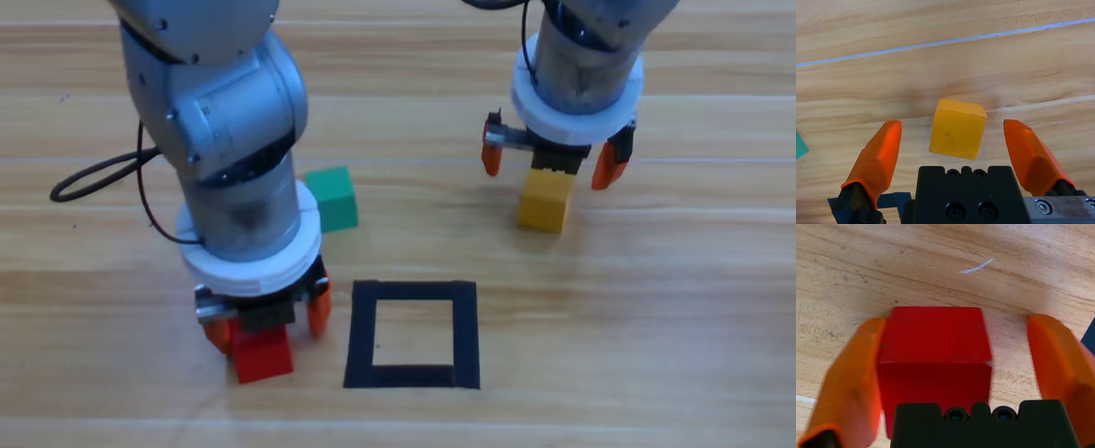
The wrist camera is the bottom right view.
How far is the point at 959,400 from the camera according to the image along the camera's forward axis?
0.12 metres

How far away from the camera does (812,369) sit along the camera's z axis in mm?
164

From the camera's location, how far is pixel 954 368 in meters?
0.11

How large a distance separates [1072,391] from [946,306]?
65 millimetres

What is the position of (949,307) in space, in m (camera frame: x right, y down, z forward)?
(0.002, -0.013, 0.143)

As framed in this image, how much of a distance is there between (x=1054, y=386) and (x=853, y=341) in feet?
0.24

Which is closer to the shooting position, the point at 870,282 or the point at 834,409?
the point at 834,409

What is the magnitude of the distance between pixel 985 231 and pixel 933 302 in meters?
0.04

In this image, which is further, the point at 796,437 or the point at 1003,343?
the point at 796,437

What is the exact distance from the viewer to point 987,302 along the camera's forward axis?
0.471ft

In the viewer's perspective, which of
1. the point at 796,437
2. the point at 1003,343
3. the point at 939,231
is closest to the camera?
the point at 939,231

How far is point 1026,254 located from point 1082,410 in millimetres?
65

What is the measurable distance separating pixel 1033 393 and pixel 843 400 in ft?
0.36

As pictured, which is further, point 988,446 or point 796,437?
point 796,437

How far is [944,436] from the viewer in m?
0.07

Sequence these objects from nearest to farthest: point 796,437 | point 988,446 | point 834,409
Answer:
1. point 988,446
2. point 834,409
3. point 796,437

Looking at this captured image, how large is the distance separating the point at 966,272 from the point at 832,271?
5.7 centimetres

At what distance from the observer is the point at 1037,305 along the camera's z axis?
14.5 centimetres

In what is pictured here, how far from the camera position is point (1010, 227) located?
12.5cm

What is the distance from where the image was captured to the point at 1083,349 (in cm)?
11.5

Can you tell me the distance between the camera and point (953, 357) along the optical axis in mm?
112

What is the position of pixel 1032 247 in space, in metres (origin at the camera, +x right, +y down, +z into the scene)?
(0.035, -0.036, 0.130)

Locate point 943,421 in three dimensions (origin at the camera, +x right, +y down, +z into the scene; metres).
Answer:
(0.000, 0.019, 0.076)
